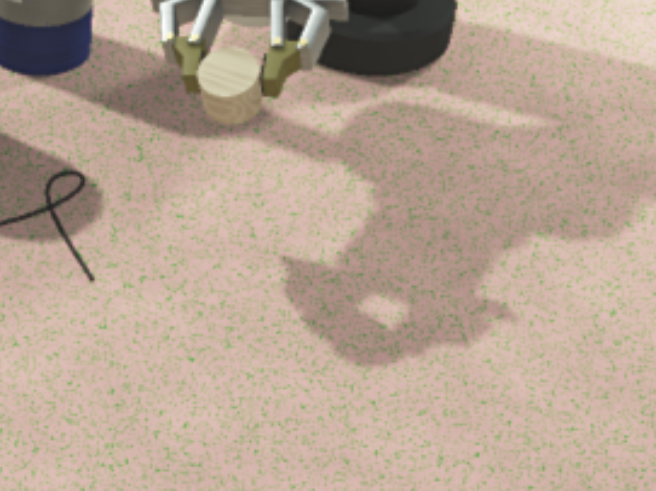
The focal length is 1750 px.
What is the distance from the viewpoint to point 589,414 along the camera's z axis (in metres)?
1.011

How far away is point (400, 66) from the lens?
1266 mm

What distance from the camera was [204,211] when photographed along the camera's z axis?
111.9 centimetres

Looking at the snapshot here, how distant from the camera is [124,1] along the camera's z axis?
1314 millimetres

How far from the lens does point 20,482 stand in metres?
0.909

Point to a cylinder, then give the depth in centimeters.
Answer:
[231, 85], 98.0 centimeters

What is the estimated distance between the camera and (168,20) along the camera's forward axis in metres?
1.012
